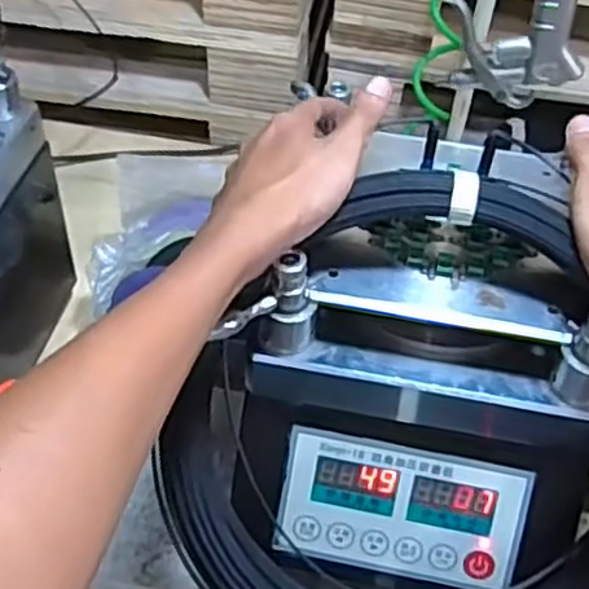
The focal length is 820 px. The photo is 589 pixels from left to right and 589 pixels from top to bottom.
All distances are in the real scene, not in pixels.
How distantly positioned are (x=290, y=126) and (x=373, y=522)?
0.256 meters

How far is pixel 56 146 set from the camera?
101.0 centimetres

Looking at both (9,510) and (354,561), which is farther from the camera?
(354,561)

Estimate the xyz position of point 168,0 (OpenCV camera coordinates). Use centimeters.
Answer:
(-16.7, -39.2, 107.7)

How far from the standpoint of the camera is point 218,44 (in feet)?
3.509

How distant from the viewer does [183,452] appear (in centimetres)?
49.5

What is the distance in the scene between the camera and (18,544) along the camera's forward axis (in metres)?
0.262

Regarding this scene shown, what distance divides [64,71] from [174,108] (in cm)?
16.4

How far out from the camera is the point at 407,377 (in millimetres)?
481

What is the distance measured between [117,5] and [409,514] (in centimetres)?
82.1

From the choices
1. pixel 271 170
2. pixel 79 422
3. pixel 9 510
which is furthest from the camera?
pixel 271 170

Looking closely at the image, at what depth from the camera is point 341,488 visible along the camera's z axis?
1.728 feet

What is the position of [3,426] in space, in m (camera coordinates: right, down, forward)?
(-0.099, 0.045, 0.282)

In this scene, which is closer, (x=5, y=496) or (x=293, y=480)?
(x=5, y=496)

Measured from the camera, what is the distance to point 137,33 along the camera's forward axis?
1072mm

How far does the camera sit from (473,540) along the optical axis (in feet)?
1.710

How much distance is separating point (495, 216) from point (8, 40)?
0.984 m

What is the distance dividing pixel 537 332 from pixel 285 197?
0.168 meters

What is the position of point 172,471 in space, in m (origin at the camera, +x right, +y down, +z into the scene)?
(-0.072, 0.105, 0.491)

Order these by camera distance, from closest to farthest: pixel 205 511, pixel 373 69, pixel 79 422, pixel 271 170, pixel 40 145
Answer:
pixel 79 422 < pixel 271 170 < pixel 205 511 < pixel 40 145 < pixel 373 69

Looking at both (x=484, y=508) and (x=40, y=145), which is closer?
(x=484, y=508)

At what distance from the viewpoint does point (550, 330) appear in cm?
47.0

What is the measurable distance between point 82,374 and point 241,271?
11.6cm
